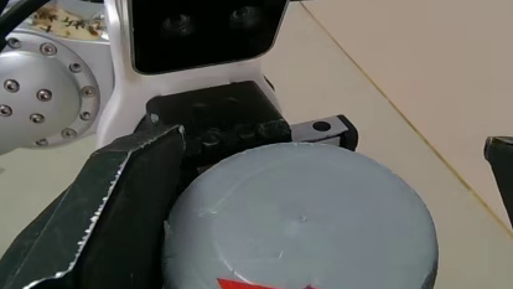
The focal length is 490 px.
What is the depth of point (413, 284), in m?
0.078
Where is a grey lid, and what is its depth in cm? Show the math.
Position in the image: (295, 262)
Opposite edges: (167, 230), (435, 279)
Apparent span = sqrt((435 - 167)^2 + (279 - 230)^2) = 272 px
True span: about 4.6 cm
Distance = focal length * true span / apparent span = 490 * 4.6 / 272 = 8.3 cm
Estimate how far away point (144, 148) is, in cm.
7.9
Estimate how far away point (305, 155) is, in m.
0.104
